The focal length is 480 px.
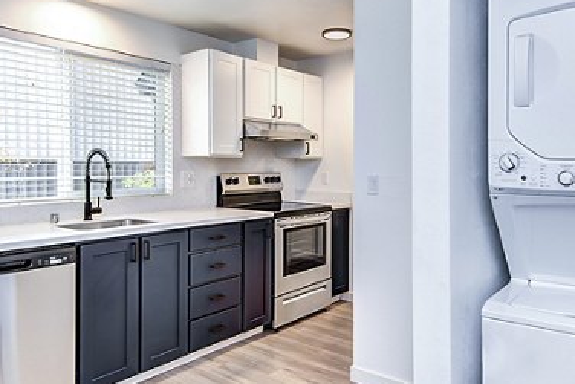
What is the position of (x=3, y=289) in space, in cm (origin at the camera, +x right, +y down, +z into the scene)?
(-127, 44, 219)

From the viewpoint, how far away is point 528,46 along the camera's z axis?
1302 millimetres

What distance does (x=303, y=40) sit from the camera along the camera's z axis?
4.08 meters

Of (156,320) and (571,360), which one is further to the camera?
(156,320)

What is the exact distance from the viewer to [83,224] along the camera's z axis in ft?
10.0

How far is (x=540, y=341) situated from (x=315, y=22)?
287 cm

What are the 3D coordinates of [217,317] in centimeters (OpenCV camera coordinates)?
(-46, 84, 322)

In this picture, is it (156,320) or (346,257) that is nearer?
(156,320)

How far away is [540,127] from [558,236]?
34 centimetres

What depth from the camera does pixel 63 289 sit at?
240 cm

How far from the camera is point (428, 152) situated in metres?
1.41

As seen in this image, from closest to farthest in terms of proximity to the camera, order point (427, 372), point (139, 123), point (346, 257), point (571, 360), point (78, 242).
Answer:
1. point (571, 360)
2. point (427, 372)
3. point (78, 242)
4. point (139, 123)
5. point (346, 257)

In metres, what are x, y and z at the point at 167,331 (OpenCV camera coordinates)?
(-0.72, 0.84, 2.91)

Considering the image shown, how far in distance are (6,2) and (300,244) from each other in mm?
2536

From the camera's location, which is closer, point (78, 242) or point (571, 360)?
point (571, 360)

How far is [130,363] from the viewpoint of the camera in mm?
2722

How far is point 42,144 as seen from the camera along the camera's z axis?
2.99 meters

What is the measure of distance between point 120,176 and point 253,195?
124 cm

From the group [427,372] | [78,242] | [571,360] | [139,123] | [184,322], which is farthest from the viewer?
[139,123]

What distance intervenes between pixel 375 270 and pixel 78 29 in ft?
7.93

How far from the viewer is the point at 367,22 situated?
2715 mm

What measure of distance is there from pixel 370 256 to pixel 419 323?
1333 millimetres

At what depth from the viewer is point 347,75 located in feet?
14.7
